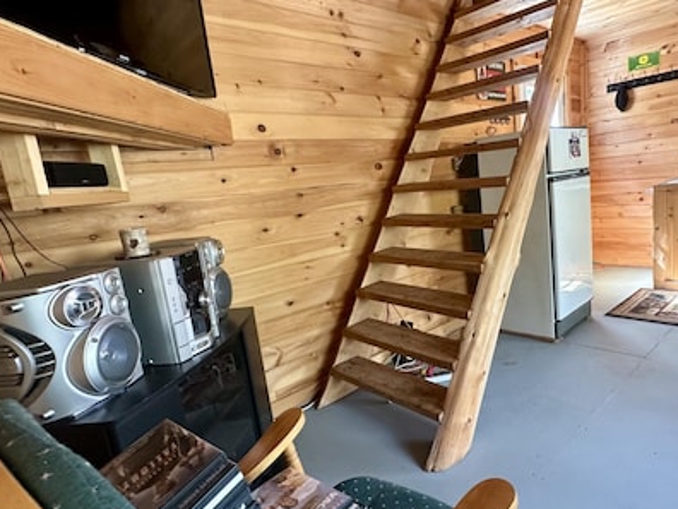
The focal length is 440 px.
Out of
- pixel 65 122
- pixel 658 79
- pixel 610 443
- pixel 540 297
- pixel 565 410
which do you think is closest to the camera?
pixel 65 122

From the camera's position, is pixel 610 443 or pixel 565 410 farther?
pixel 565 410

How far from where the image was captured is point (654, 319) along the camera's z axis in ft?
9.58

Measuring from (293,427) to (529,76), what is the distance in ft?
6.90

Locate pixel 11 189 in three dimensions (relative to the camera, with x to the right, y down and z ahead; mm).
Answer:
(-856, -173, 1363)

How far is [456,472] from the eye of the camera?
1761mm

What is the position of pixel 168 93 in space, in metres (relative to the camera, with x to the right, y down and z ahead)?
(-0.48, -0.47, 1.41)

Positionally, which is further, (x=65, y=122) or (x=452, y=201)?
(x=452, y=201)

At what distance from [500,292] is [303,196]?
1165 mm

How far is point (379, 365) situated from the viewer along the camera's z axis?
7.94ft

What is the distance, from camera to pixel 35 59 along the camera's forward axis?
0.87 metres

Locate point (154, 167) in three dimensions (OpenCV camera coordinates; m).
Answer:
(-0.74, -0.36, 2.02)

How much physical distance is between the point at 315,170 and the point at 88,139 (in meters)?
1.11

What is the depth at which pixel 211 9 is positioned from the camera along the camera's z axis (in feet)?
6.89

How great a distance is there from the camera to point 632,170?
14.3ft

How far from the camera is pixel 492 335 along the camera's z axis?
1897 millimetres

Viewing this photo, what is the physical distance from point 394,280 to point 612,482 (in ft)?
5.41

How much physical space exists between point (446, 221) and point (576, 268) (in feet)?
4.46

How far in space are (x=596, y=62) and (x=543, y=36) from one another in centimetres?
306

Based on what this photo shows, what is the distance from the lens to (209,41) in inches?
83.4

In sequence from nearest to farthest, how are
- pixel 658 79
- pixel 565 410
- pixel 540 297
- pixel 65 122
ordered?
pixel 65 122, pixel 565 410, pixel 540 297, pixel 658 79

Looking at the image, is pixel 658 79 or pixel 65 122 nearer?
pixel 65 122

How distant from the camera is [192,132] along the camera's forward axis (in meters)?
1.55
